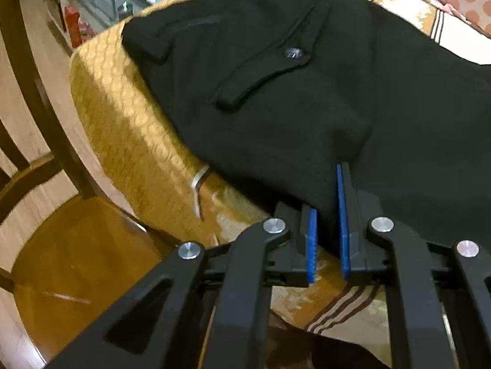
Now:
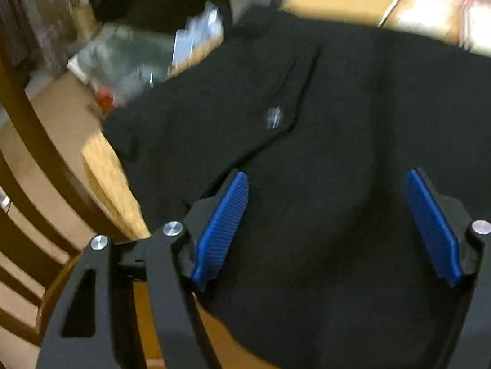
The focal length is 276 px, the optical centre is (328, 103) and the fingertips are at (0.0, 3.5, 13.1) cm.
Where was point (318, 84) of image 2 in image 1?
[325, 34]
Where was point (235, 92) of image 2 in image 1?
[256, 25]
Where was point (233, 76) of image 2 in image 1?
[254, 11]
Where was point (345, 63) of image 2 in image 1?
[348, 26]
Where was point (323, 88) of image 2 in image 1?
[329, 38]
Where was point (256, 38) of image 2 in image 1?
out of view
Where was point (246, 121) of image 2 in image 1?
[267, 51]
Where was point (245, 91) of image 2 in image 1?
[265, 26]
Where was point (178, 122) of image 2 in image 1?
[208, 38]
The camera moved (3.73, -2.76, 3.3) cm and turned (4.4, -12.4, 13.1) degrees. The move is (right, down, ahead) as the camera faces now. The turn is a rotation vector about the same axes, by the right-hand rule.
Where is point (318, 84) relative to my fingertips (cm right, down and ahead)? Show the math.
Match in image 1: (325, 34)
Lens distortion: small
Without the rotation = (325, 34) rotated by (-4.4, 12.4, -13.1) degrees = (371, 51)
Shift in x = 371 − 318 = 53 px
Pixels from centre = 371 − 328 = 43 px
Depth = (focal length × move right − pixels from centre × move ahead) ÷ shift = (276 × 3.73 − 43 × 3.3) ÷ 53 = (1029.48 − 141.9) ÷ 53 = 887.58 ÷ 53 = 16.7 cm
Right of the camera = (x − centre x) × depth ÷ focal length = (318 − 328) × 16.7 ÷ 276 = -0.6 cm
Down from the camera = (y − centre y) × depth ÷ focal length = (84 − 103) × 16.7 ÷ 276 = -1.1 cm
From the fingertips = (right, down, depth) − fingertips = (-0.6, -1.1, 16.7) − (0.0, 3.5, 13.1) = (-0.6, -4.6, 3.6) cm
Between the fingers? no
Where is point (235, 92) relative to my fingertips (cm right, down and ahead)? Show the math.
Match in image 1: (256, 25)
Lens distortion: small
Without the rotation = (256, 25) rotated by (-4.4, 12.4, -13.1) degrees = (305, 60)
Shift in x = 305 − 235 = 70 px
Pixels from centre = 305 − 328 = -23 px
Depth = (focal length × move right − pixels from centre × move ahead) ÷ shift = (276 × 3.73 − (-23) × 3.3) ÷ 70 = (1029.48 − (-75.9)) ÷ 70 = 1105.38 ÷ 70 = 15.8 cm
Right of the camera ≈ -5.6 cm
Down from the camera ≈ -0.7 cm
From the fingertips = (right, down, depth) − fingertips = (-5.6, -0.7, 15.8) − (0.0, 3.5, 13.1) = (-5.6, -4.2, 2.7) cm
Between the fingers? no
